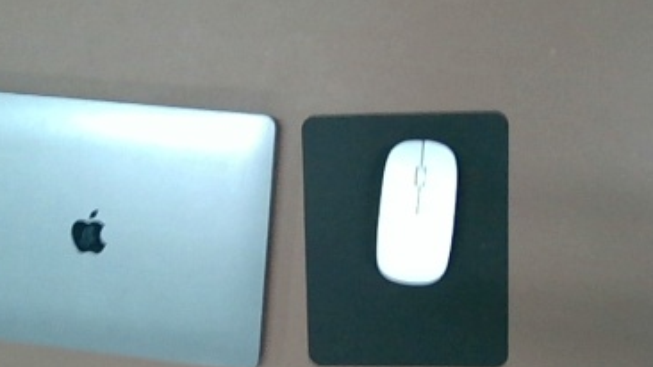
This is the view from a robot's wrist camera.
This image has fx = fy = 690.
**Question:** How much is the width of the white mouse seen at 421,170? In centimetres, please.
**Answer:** 5.8 cm

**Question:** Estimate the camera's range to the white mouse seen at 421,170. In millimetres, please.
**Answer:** 537 mm

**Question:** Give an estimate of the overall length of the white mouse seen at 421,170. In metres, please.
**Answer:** 0.114 m

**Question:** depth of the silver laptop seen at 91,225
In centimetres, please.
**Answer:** 57.4 cm

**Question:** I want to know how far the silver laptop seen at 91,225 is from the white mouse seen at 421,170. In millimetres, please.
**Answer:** 277 mm

